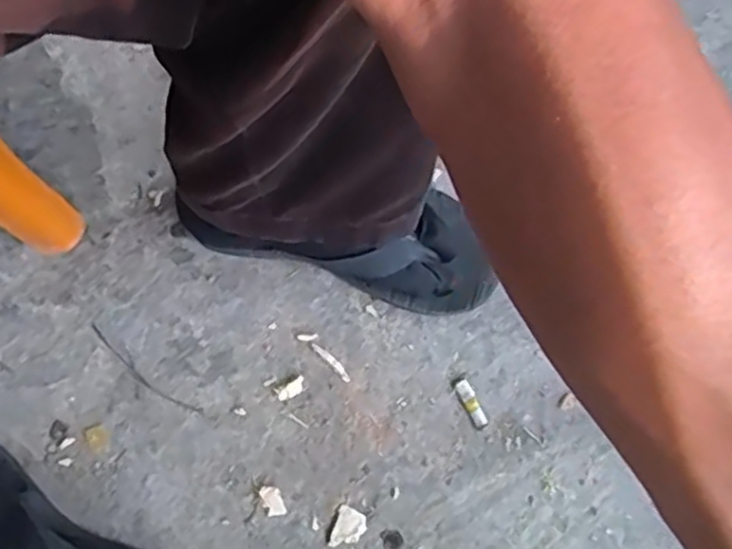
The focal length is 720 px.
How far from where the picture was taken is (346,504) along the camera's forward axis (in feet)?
1.922

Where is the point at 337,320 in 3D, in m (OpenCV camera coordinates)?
(-0.026, 0.041, 0.642)

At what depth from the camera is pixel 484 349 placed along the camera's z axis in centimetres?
63.4

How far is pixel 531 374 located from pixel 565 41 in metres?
0.503

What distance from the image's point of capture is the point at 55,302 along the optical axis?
25.45 inches

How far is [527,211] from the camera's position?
179mm

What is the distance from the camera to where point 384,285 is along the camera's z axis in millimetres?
631

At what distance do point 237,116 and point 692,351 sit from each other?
264 mm

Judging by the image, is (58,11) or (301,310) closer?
(58,11)

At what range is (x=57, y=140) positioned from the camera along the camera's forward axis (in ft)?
2.324

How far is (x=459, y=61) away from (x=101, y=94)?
2.105 feet

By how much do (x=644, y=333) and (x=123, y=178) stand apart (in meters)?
0.611

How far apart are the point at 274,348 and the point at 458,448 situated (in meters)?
0.179

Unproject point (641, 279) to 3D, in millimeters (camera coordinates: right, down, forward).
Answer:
(64, 1, 166)

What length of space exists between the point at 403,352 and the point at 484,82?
0.474m

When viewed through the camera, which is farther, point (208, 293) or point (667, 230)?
point (208, 293)

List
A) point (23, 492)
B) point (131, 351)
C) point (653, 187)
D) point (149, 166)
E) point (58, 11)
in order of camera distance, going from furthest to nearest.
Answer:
1. point (149, 166)
2. point (131, 351)
3. point (23, 492)
4. point (58, 11)
5. point (653, 187)

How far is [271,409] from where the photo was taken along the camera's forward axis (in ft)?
2.007

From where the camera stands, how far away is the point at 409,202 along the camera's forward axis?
50.6cm

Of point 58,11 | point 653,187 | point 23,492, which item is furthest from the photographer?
point 23,492

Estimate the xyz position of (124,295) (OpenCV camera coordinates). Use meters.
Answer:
(-0.215, 0.019, 0.646)

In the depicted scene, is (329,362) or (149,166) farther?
(149,166)

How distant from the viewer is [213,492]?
0.587m
